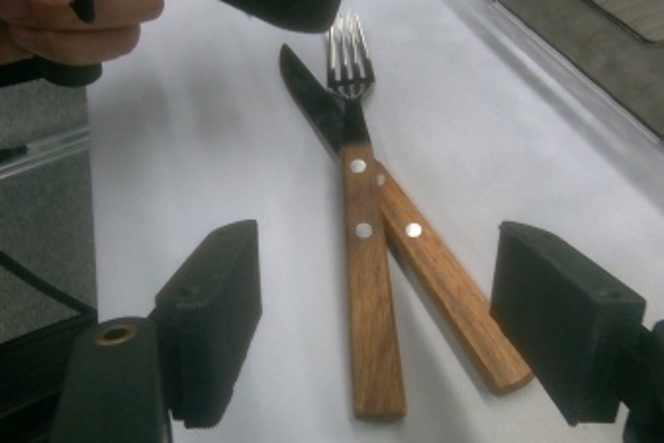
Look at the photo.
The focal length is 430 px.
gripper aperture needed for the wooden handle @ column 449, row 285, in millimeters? Somewhere near 14 millimeters.
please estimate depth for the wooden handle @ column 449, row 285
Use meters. Close to 0.14 meters.
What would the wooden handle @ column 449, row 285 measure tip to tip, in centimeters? About 9 centimeters.
